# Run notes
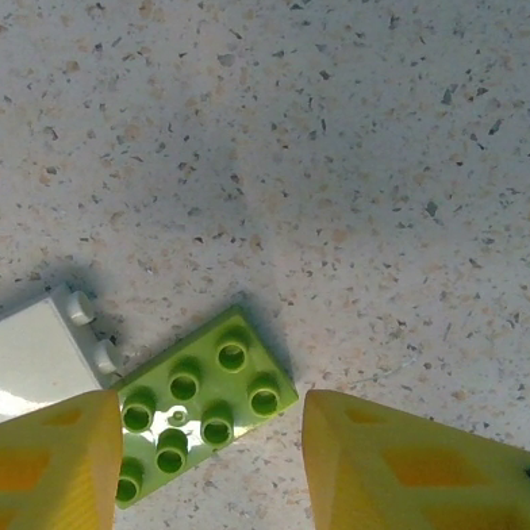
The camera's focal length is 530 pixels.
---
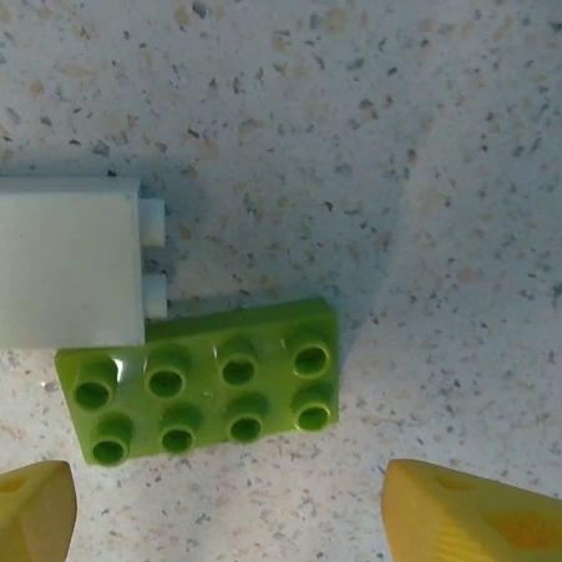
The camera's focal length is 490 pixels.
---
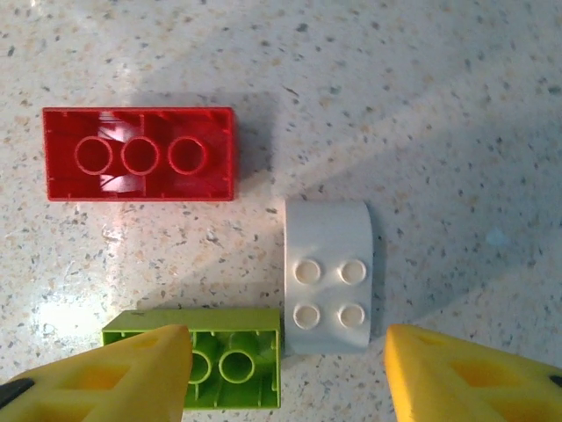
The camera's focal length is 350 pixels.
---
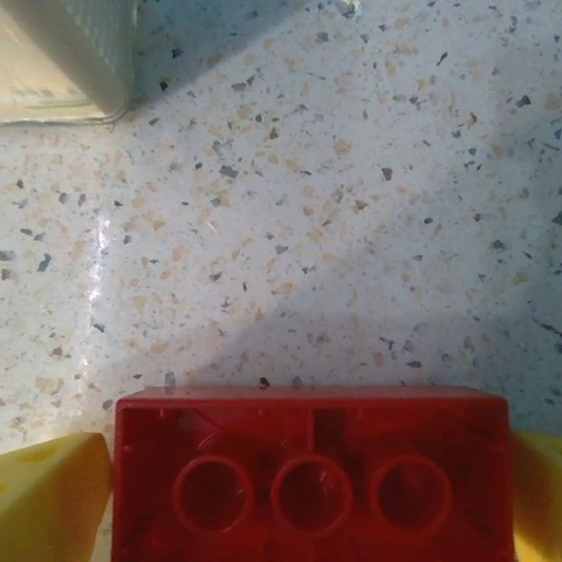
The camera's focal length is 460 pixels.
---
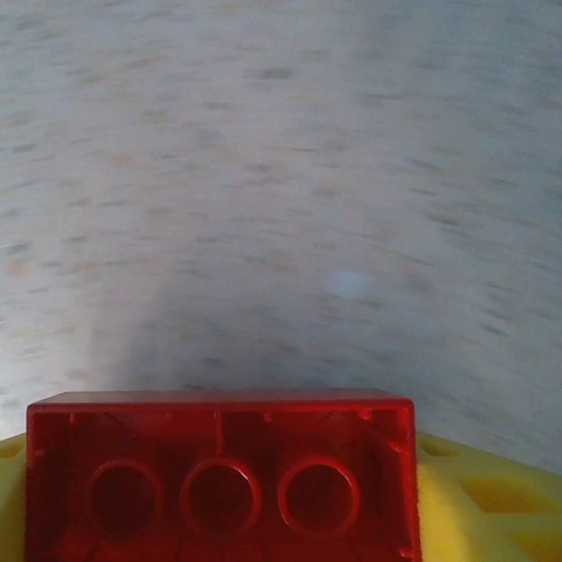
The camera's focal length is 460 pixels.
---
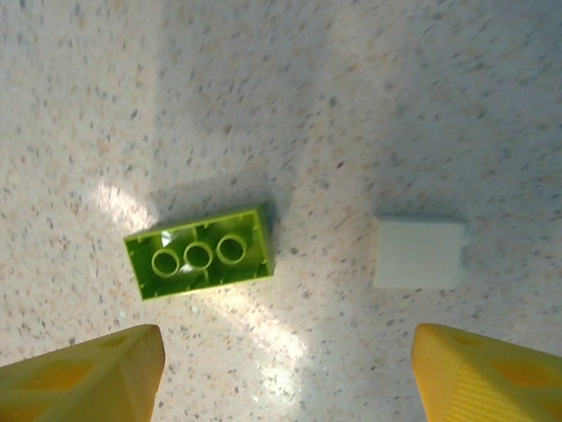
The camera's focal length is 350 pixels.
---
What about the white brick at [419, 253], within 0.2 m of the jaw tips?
Yes.
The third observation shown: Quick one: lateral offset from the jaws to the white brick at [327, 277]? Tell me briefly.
Maybe 0.015 m to the right.
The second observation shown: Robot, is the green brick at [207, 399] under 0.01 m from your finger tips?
No.
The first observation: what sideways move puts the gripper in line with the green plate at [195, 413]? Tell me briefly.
It comes to 0.004 m to the left.
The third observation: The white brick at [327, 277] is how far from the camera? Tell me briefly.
Depth: 0.123 m.
